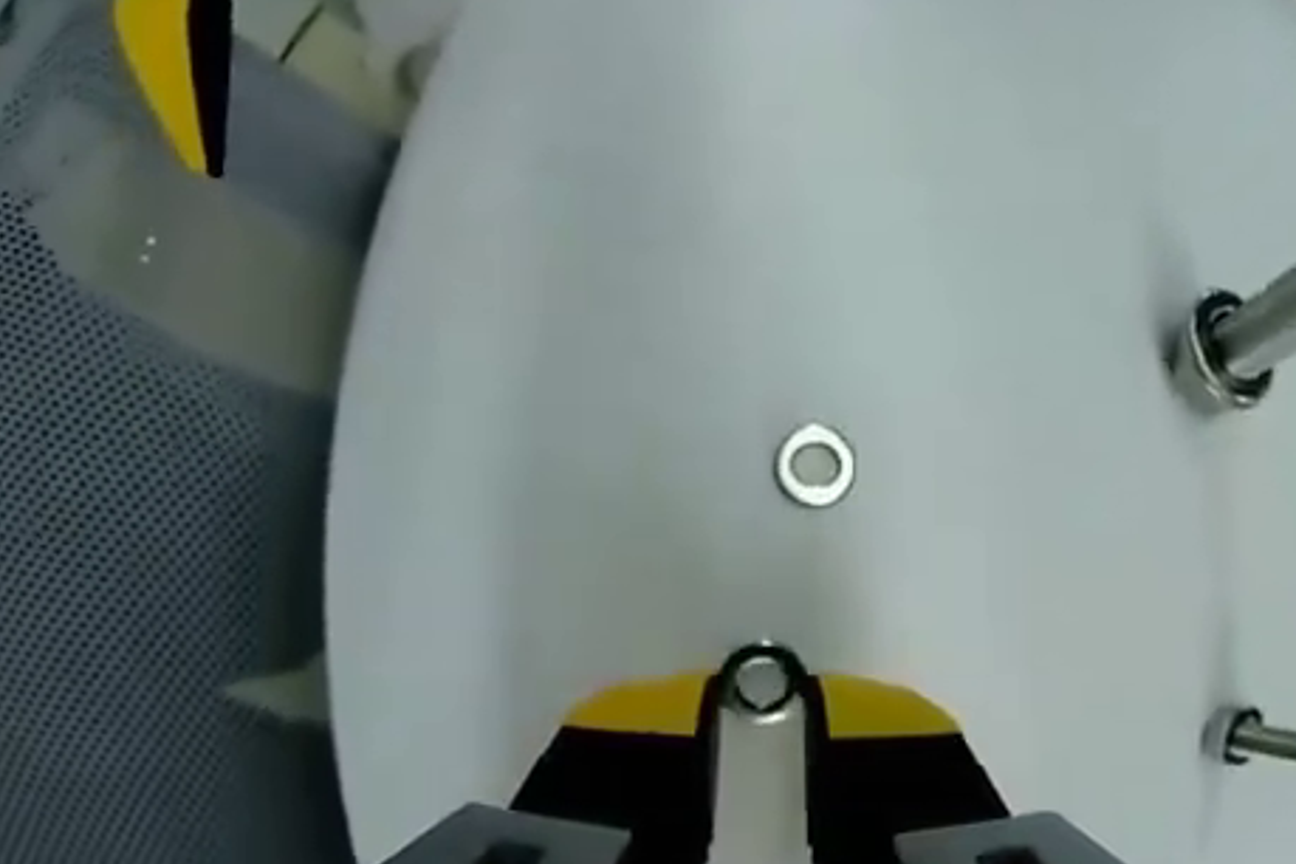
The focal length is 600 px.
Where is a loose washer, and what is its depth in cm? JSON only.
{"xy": [814, 467], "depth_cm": 14.1}
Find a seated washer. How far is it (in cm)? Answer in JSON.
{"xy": [1204, 354], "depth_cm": 12.9}
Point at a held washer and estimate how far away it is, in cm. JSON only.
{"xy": [766, 681], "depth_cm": 12.7}
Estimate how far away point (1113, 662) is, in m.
0.123
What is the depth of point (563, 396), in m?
0.149
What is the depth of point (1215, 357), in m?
0.127
